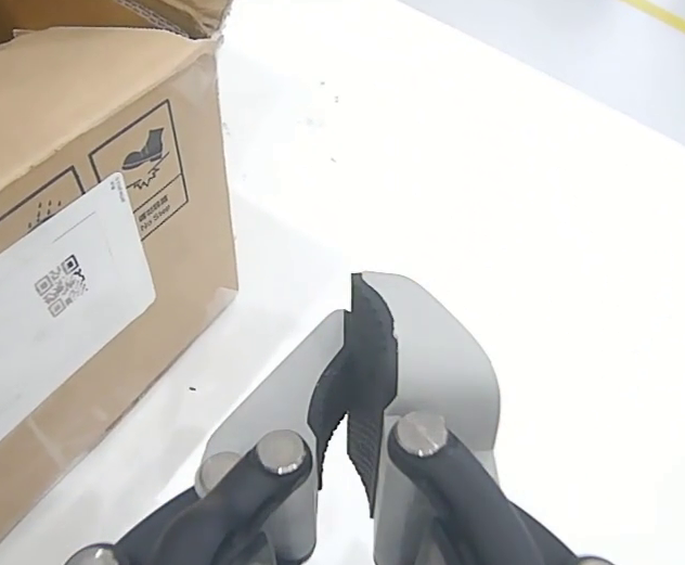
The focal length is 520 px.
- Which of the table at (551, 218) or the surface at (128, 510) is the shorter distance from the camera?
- The surface at (128, 510) is the nearer one.
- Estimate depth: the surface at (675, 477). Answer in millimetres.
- The surface at (675, 477) sits about 274 millimetres away.
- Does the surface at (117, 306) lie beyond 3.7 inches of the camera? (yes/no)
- Yes
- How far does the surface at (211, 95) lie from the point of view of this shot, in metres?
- The camera is 0.191 metres from the surface at (211, 95).
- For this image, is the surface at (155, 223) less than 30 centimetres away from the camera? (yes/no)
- Yes
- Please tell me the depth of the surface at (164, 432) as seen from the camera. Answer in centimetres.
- That's 26.2 centimetres.
